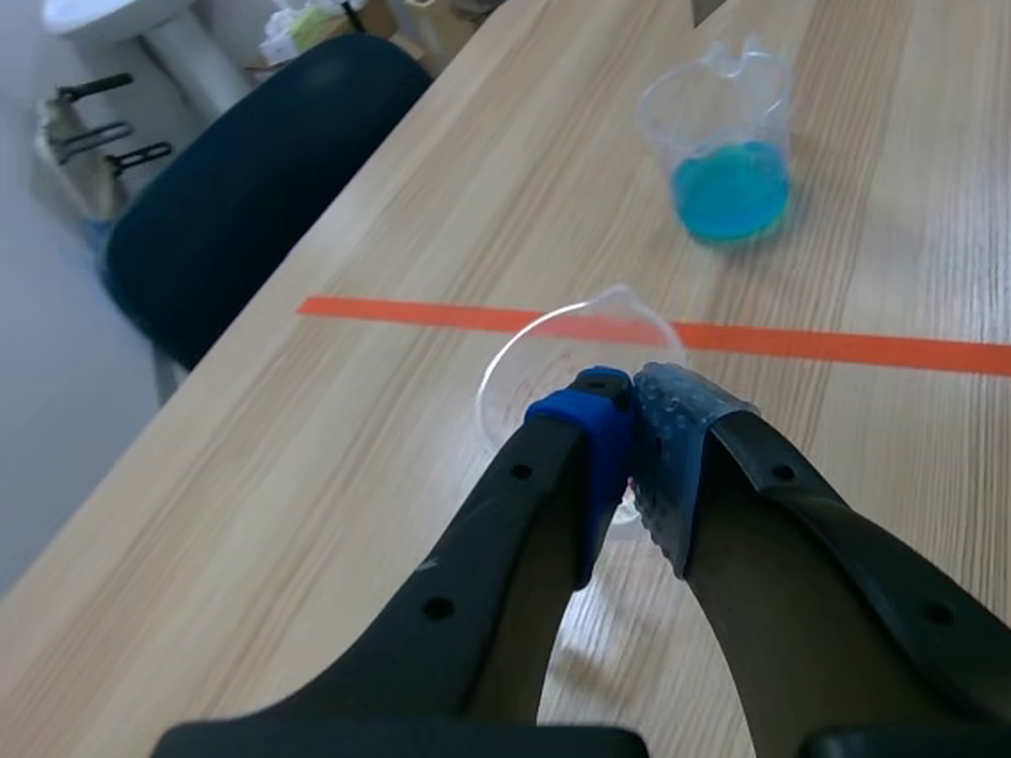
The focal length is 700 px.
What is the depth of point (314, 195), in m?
0.74
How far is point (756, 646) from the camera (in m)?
0.09
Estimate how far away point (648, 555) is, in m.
0.33
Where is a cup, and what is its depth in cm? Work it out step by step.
Position in the image: (715, 115)
Opposite edges: (699, 60), (771, 229)
Apparent size = √((771 − 699)² + (229 − 60)²) = 184 px
Real size ≈ 11.8 cm
Depth = focal length × real size ÷ apparent size = 700 × 11.8 ÷ 184 = 44.9 cm
